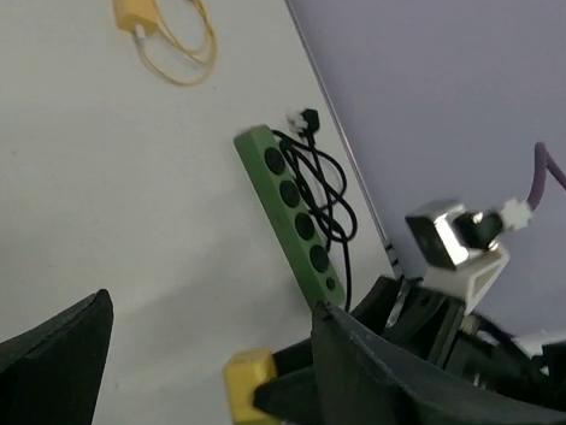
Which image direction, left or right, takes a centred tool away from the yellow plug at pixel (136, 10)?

Right

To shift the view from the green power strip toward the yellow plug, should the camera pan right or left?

Left

